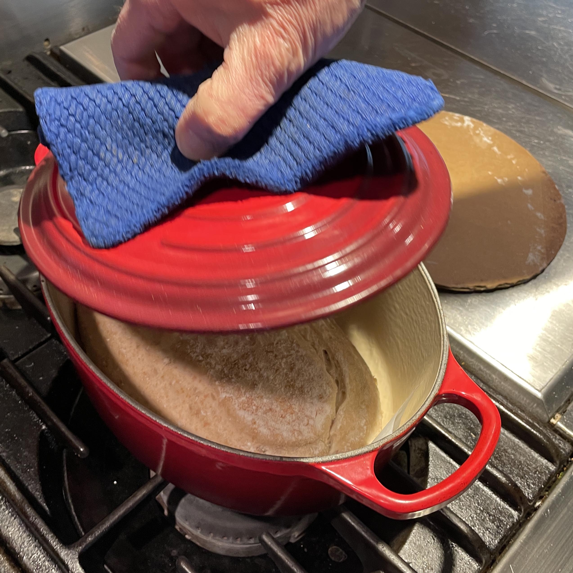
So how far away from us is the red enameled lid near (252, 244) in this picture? 37.3 centimeters.
